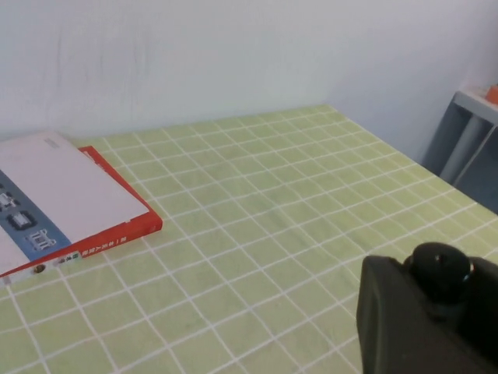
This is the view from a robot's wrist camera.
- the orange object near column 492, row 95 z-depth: 123 cm.
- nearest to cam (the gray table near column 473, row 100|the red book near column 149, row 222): The red book.
